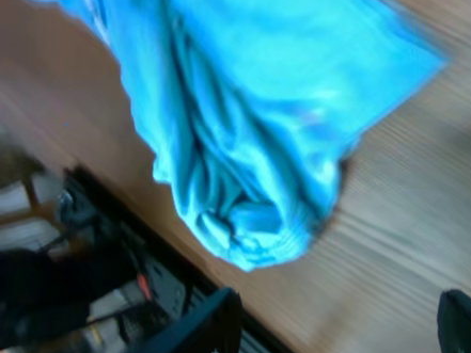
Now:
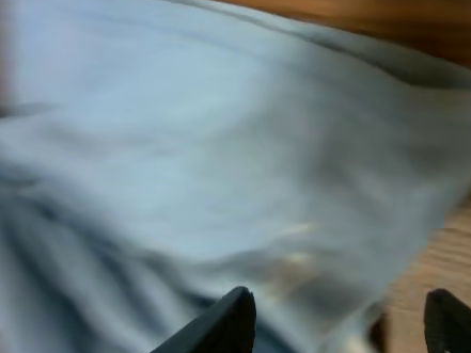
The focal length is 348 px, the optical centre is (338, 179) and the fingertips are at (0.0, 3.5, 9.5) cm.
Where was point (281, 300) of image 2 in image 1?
[300, 128]
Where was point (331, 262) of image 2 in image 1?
[333, 117]
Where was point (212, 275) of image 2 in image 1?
[267, 109]
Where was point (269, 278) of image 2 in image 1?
[297, 116]
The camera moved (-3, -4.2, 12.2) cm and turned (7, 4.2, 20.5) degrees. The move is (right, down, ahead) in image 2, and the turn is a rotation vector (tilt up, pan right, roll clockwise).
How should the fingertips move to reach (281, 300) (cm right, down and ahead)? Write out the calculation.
In image 1: (300, 128)
Lens distortion: small
With the camera's turn undone = (300, 128) rotated by (-7, -4.2, -20.5) degrees = (267, 191)
Parallax in y = 191 - 300 = -109 px
Pixels from centre = 191 - 179 = 12 px
Depth = (focal length · move down - pixels from centre · move ahead) / parallax = (348 · (-4.2) - 12 · 12.2) / (-109) = (-1461.6 - 146.4) / (-109) = -1608 / (-109) = 14.8 cm
Right of the camera = (x - centre x) · depth / focal length = (281 - 338) · 14.8 / 348 = -2.4 cm
Down from the camera = (y - centre y) · depth / focal length = (300 - 179) · 14.8 / 348 = 5.1 cm
From the fingertips = (right, down, depth) - fingertips = (-2.4, 5.1, 14.8) - (0.0, 3.5, 9.5) = (-2.4, 1.6, 5.3) cm
Between the fingers? no
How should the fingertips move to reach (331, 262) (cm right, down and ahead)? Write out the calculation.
In image 1: (333, 117)
Lens distortion: small
With the camera's turn undone = (333, 117) rotated by (-7, -4.2, -20.5) degrees = (294, 169)
Parallax in y = 169 - 262 = -93 px
Pixels from centre = 169 - 179 = -10 px
Depth = (focal length · move down - pixels from centre · move ahead) / parallax = (348 · (-4.2) - (-10) · 12.2) / (-93) = (-1461.6 - (-122)) / (-93) = -1339.6 / (-93) = 14.4 cm
Right of the camera = (x - centre x) · depth / focal length = (331 - 338) · 14.4 / 348 = -0.3 cm
Down from the camera = (y - centre y) · depth / focal length = (262 - 179) · 14.4 / 348 = 3.4 cm
From the fingertips = (right, down, depth) - fingertips = (-0.3, 3.4, 14.4) - (0.0, 3.5, 9.5) = (-0.3, -0.1, 4.9) cm
Between the fingers? no
